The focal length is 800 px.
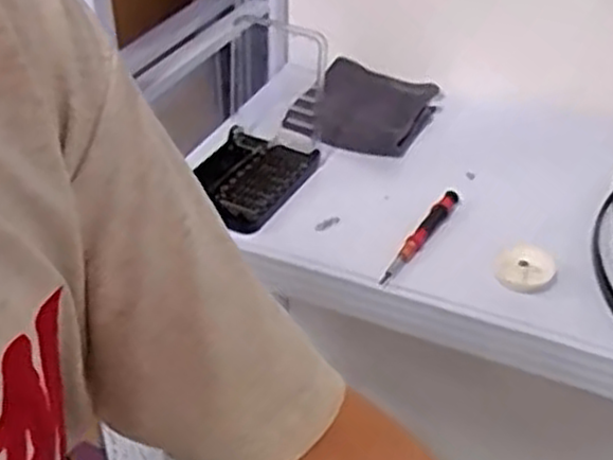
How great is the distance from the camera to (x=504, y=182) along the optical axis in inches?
44.12

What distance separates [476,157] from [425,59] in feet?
0.534

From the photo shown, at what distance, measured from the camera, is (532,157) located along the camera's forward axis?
1.094m

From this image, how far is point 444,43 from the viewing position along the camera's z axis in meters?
1.142

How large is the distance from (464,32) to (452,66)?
54 mm

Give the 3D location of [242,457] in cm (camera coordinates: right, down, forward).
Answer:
(-3.1, 11.0, 38.7)

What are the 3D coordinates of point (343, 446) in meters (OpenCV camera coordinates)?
(0.018, 0.106, 0.389)

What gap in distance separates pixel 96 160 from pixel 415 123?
699 mm

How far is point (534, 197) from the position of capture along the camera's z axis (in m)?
1.091

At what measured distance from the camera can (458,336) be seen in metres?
0.796

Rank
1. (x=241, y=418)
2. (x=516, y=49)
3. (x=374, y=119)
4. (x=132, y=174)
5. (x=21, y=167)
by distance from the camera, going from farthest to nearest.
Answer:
(x=516, y=49)
(x=374, y=119)
(x=241, y=418)
(x=132, y=174)
(x=21, y=167)

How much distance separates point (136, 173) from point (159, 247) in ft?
0.107

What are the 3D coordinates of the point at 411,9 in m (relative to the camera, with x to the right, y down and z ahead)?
(0.152, -0.319, 1.151)

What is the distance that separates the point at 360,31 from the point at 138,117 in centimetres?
91.9

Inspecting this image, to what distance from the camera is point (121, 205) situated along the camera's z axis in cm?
32.6

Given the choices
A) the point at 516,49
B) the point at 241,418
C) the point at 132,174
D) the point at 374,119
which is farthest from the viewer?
the point at 516,49

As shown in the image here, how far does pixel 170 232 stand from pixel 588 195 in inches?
32.02

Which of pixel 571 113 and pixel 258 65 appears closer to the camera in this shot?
pixel 571 113

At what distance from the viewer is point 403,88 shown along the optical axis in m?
1.055

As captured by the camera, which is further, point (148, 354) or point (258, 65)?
point (258, 65)

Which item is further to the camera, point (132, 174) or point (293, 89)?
point (293, 89)

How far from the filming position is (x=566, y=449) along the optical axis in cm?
143.6

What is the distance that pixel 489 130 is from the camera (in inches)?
44.77
